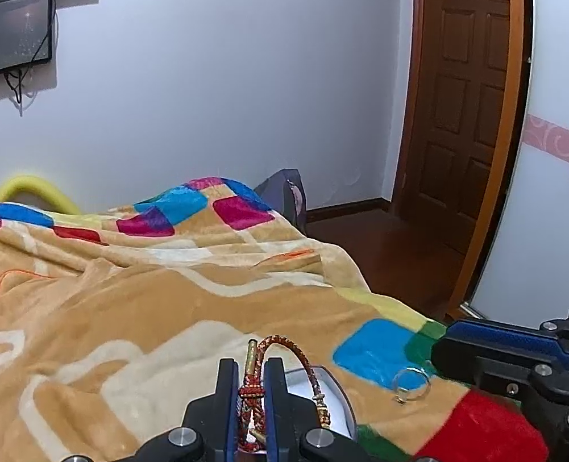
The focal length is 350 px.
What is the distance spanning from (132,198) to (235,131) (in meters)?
0.55

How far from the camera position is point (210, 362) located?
0.32 meters

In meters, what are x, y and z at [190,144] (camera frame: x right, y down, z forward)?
(-0.400, -0.384, 1.454)

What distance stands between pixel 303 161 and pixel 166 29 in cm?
97.7

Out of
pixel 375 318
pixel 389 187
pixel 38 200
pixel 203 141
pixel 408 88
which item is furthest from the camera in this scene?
pixel 389 187

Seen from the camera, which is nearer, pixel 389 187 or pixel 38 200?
pixel 38 200

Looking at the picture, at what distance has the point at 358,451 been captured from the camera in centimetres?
6.8

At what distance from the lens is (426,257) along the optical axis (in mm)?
1845

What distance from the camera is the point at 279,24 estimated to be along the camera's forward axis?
144.3cm

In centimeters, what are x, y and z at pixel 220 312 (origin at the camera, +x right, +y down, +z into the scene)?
(-7.1, 9.0, 37.6)

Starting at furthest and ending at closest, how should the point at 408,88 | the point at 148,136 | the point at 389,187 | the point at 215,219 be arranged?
1. the point at 389,187
2. the point at 408,88
3. the point at 148,136
4. the point at 215,219

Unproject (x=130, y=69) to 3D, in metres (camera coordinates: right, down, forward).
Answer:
(-0.579, -0.658, 1.179)

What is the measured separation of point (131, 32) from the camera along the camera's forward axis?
111.3 cm

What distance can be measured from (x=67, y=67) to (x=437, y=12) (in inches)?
74.78

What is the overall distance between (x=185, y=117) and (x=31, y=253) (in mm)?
1040

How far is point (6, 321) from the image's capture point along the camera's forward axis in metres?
0.36

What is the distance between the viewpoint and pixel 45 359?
0.28m

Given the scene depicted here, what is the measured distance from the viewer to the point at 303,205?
1599 mm

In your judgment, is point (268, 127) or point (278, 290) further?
point (268, 127)

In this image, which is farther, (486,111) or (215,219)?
(486,111)

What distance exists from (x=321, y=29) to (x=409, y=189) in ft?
3.68

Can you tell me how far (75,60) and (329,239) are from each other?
1501 mm

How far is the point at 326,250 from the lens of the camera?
0.66m
